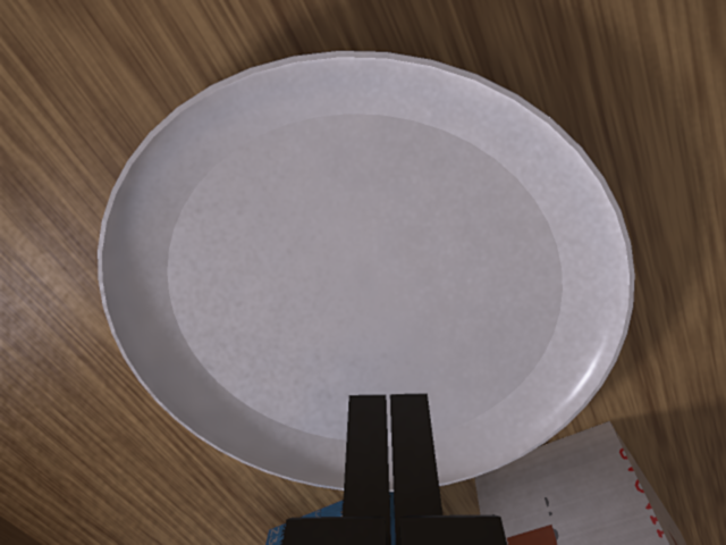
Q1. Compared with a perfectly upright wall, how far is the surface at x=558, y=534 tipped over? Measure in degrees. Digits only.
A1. 0

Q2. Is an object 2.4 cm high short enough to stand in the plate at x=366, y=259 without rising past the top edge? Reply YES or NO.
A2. NO

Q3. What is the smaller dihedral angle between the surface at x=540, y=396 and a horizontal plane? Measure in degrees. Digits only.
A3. 27

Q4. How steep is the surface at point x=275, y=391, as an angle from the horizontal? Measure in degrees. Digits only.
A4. 0

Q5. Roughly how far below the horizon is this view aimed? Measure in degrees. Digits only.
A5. 58

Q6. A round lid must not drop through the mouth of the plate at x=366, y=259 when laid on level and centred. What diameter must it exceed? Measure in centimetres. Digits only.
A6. 23.8

